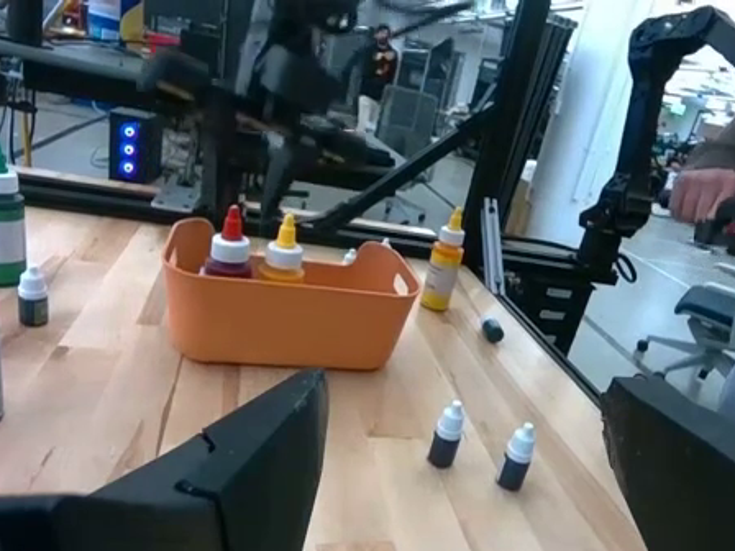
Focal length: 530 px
Determine whether the orange tray near (325, 322) is within 25 centimeters of the end-effector fingertips.
no

